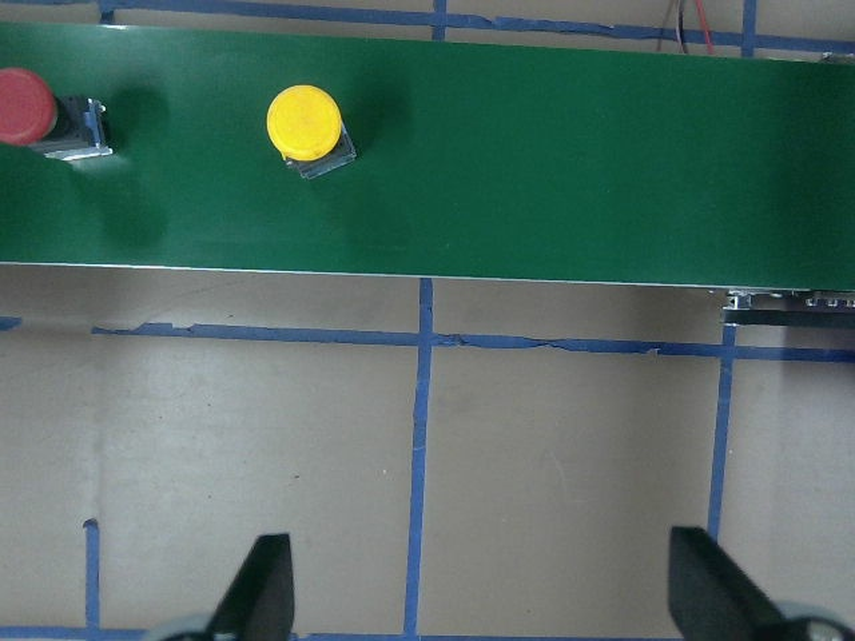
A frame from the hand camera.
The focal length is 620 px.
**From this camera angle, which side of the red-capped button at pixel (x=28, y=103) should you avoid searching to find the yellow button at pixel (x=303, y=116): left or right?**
Left

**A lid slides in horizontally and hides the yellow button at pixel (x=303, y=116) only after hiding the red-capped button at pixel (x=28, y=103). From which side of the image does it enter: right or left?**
Left

